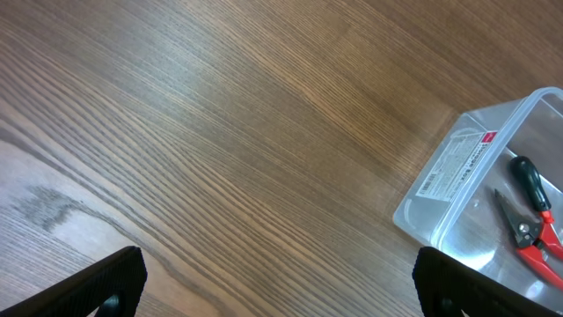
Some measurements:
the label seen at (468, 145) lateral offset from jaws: Right 184 millimetres.
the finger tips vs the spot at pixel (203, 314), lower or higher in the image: Higher.
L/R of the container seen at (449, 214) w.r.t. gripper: Right.
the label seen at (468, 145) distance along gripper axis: 186 millimetres.
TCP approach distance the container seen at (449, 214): 116 millimetres.
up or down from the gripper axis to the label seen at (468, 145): Down.
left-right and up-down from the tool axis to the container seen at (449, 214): Right 136 millimetres, down 68 millimetres.
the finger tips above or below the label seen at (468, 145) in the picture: Below.
